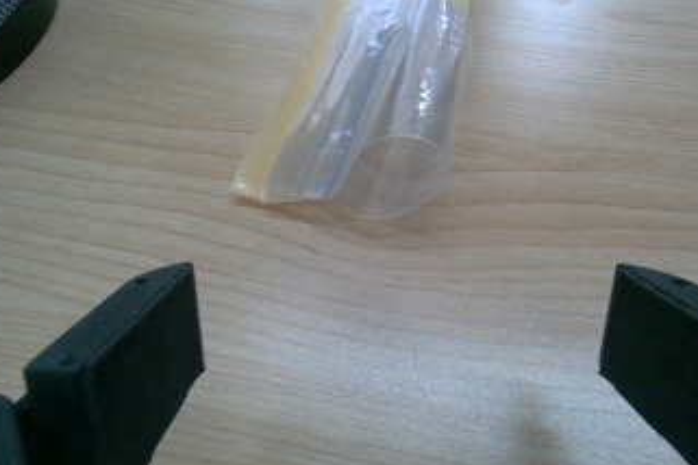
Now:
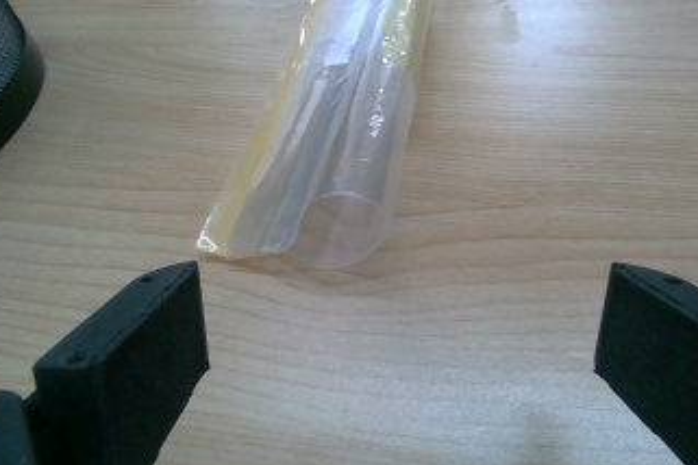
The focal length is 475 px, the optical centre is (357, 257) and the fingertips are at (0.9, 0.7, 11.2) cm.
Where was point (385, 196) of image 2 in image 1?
[448, 144]
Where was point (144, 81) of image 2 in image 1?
[169, 14]
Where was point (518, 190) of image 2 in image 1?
[570, 154]
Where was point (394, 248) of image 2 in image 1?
[442, 204]
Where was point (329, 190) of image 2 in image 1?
[388, 132]
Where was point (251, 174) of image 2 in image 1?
[288, 119]
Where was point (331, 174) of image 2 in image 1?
[391, 117]
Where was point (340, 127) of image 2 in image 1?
[397, 70]
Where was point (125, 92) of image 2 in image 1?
[147, 23]
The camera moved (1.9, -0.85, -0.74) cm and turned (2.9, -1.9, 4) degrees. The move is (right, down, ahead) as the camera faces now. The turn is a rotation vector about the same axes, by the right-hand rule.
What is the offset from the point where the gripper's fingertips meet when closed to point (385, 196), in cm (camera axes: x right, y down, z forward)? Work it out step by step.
Match in image 1: (448, 144)
Lens distortion: small
With the camera's turn undone = (448, 144) rotated by (-2.9, 1.9, -4) degrees = (456, 162)
Disparity in x = 456 - 385 = 71 px
Pixels from centre = 456 - 357 = 99 px
Depth = (focal length * move right - pixels from centre * move ahead) / disparity = (475 * 1.9 - 99 * (-0.74)) / 71 = (902.5 - (-73.26)) / 71 = 975.76 / 71 = 13.7 cm
Right of the camera = (x - centre x) * depth / focal length = (385 - 357) * 13.7 / 475 = 0.8 cm
Down from the camera = (y - centre y) * depth / focal length = (196 - 257) * 13.7 / 475 = -1.8 cm
Offset = (right, down, depth) - fingertips = (0.8, -1.8, 13.7) - (0.9, 0.7, 11.2) = (-0.1, -2.5, 2.5) cm
Between the fingers? no
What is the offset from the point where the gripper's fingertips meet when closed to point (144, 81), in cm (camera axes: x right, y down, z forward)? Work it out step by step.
Match in image 1: (169, 14)
Lens distortion: small
With the camera's turn undone = (169, 14) rotated by (-2.9, 1.9, -4) degrees = (176, 59)
Disparity in x = 176 - 144 = 32 px
Pixels from centre = 176 - 357 = -181 px
Depth = (focal length * move right - pixels from centre * move ahead) / disparity = (475 * 1.9 - (-181) * (-0.74)) / 32 = (902.5 - 133.94) / 32 = 768.56 / 32 = 24.0 cm
Right of the camera ~ -10.9 cm
Down from the camera ~ -9.0 cm
Offset = (right, down, depth) - fingertips = (-10.9, -9.0, 24.0) - (0.9, 0.7, 11.2) = (-11.8, -9.7, 12.8) cm
Between the fingers? no
